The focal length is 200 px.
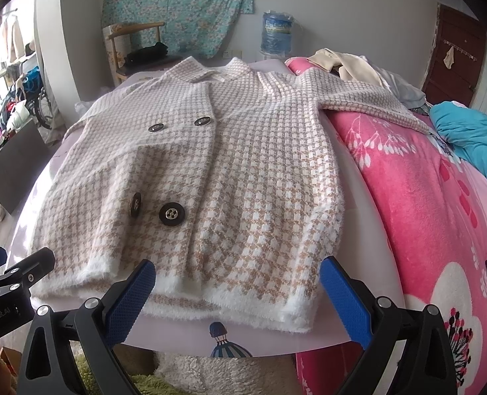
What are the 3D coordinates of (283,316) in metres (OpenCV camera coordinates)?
(0.035, 0.099, 0.148)

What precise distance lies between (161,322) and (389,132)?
0.476m

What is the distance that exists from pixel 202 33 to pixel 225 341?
2.015 meters

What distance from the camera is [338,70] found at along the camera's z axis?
20.57 inches

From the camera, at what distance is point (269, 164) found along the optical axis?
27.0 centimetres

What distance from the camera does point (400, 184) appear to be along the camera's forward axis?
234 millimetres

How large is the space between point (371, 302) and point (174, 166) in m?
0.249

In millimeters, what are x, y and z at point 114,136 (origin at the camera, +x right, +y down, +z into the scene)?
(-219, -106, 287)

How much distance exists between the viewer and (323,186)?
0.773 feet

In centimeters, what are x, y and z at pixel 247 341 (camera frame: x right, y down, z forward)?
(0.4, 12.9, 15.0)

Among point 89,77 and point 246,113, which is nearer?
point 246,113

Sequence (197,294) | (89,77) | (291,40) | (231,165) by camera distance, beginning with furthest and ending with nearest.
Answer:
1. (291,40)
2. (89,77)
3. (231,165)
4. (197,294)

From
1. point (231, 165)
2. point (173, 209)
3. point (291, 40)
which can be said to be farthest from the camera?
point (291, 40)

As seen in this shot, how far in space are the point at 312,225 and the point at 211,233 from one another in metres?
0.101

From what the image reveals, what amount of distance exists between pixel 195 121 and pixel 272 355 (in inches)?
13.24

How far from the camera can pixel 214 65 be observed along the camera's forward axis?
160.6 centimetres

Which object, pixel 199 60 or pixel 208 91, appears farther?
pixel 199 60

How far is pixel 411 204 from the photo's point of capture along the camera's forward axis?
209mm

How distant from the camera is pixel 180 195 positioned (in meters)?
0.219

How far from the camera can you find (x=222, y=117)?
0.335 metres

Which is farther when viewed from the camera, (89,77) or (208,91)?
(89,77)

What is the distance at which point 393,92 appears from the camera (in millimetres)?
433

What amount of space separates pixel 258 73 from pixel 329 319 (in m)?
0.508
